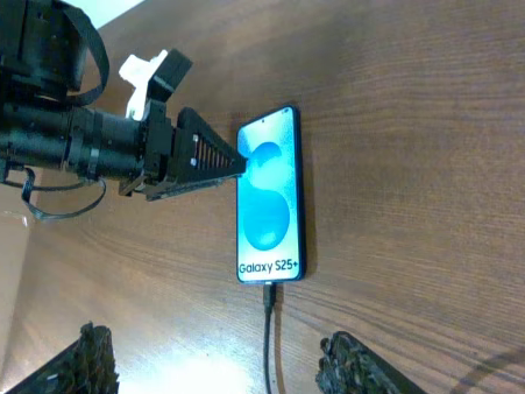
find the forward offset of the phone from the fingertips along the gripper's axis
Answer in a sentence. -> For the fingertips to be even with the phone, the arm must advance 25.7 centimetres.
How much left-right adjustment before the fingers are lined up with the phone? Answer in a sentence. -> Taken left-right from the claw, the phone is located 4.1 centimetres to the right.
